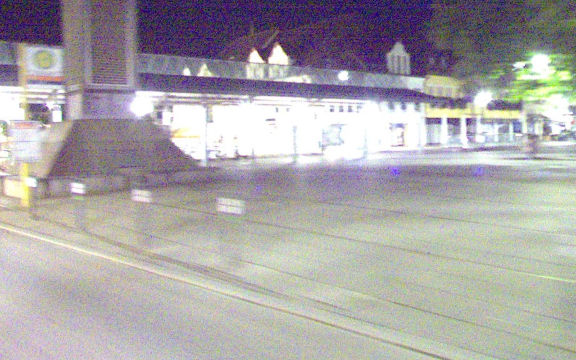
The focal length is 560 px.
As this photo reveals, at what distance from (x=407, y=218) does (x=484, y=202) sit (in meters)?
2.56

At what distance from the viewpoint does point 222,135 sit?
60800 millimetres

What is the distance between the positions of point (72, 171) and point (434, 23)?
15.6 m

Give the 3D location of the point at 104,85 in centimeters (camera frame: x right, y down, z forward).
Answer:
(-542, -278, 1769)

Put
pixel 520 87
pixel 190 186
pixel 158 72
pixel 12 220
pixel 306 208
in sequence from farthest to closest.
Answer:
pixel 158 72 > pixel 520 87 > pixel 190 186 > pixel 12 220 > pixel 306 208

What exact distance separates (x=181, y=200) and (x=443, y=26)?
1453 cm

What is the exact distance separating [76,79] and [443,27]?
14089mm

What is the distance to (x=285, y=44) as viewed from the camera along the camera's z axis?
6051cm

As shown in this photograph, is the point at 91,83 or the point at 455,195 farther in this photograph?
the point at 91,83

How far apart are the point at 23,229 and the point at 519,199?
9.39 metres

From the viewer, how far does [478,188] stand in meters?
13.6

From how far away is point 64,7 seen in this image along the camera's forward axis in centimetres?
1826

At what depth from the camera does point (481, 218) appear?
9.04m

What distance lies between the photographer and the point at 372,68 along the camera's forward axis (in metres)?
50.6

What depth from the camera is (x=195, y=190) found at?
15868mm

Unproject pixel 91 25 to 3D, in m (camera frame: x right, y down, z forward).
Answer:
(-5.73, -4.47, 17.37)

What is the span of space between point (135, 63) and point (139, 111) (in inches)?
57.1

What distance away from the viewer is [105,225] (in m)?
10.5

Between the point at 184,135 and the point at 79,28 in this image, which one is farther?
the point at 184,135

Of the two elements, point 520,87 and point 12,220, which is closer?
point 12,220

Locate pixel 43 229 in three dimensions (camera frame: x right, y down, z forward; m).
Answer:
(-4.13, 0.79, 10.55)

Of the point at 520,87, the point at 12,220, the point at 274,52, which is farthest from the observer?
the point at 274,52

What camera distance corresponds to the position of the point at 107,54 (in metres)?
17.7
